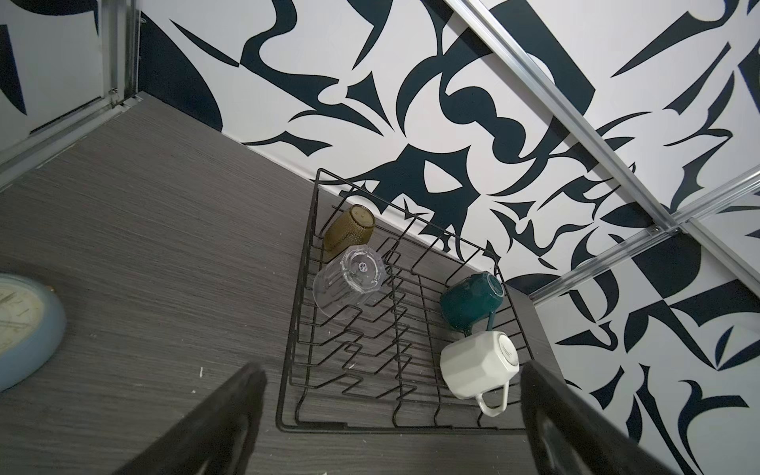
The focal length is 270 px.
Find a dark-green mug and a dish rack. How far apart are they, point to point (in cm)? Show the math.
Dark-green mug: at (471, 302), depth ≈ 51.3 cm
Dish rack: at (362, 380), depth ≈ 39.6 cm
Offset across the image ≈ 21.3 cm
Depth offset = 51.3 - 39.6 = 11.7 cm
Distance = √(offset across the image² + depth offset²) = √(21.3² + 11.7²) = 24.3 cm
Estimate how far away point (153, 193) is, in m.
0.371
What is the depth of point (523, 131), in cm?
56.6
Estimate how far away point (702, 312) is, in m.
0.630
